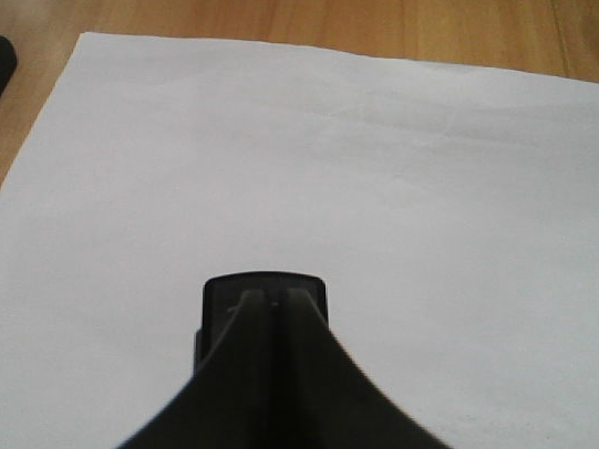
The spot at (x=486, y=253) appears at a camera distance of 21.5 cm.
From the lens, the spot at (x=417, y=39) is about 26.9 cm away.
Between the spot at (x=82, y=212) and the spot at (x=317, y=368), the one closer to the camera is the spot at (x=317, y=368).
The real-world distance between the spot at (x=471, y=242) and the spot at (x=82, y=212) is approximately 15.5 cm.
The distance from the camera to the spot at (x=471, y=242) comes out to 21.7 cm.
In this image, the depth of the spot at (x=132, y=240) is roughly 21.3 cm.
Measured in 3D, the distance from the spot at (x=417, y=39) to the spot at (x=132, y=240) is 16.8 cm.
